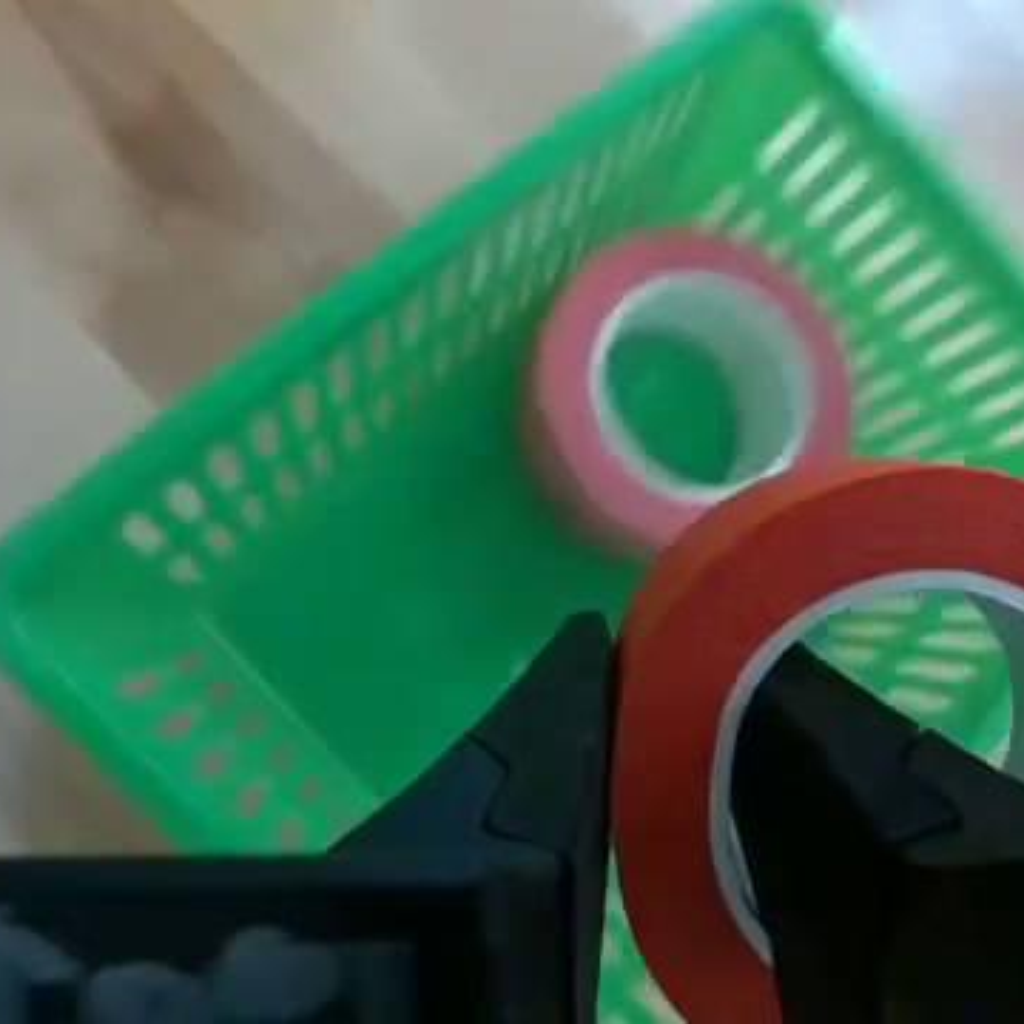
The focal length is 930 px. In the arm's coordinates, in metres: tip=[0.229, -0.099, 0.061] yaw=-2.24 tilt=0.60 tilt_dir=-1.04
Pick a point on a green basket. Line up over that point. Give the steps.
Green basket: pixel (268, 607)
Going straight down, the gripper lands at: (557, 677)
Gap right in the image ≈ -0.054 m
Gap up in the image ≈ 0.011 m
Image right, in the arm's axes = (cos(yaw), sin(yaw)) = (cos(-2.24), sin(-2.24)) = (-0.620, -0.784)
Image up, in the arm's axes = (-sin(yaw), cos(yaw)) = (0.784, -0.620)
Move = gap right * image right + gap up * image up = -0.054 * (-0.620, -0.784) + 0.011 * (0.784, -0.620) = (0.042, 0.036) m
Goal = tip + move = (0.229, -0.099) + (0.042, 0.036) = (0.271, -0.063) m
Distance to move = sqrt(0.042^2 + 0.036^2) = 0.055 m
Already lined up (within 0.02 m)? 0.055 >= 0.02, so no
